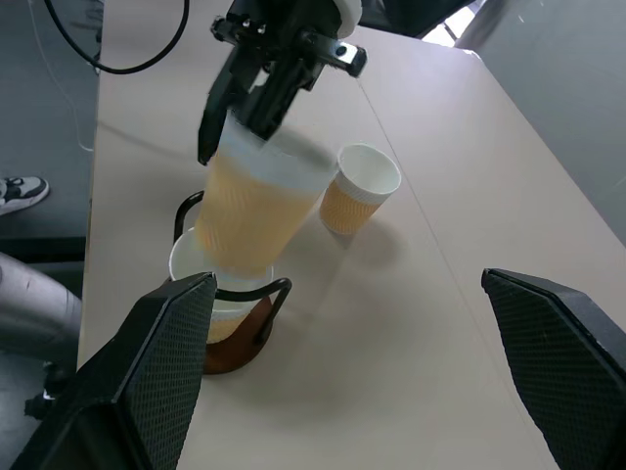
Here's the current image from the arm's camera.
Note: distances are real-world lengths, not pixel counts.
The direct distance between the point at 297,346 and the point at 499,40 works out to 40.8 inches.
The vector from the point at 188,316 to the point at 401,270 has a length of 15.9 inches.
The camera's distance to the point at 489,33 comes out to 40.9 inches.
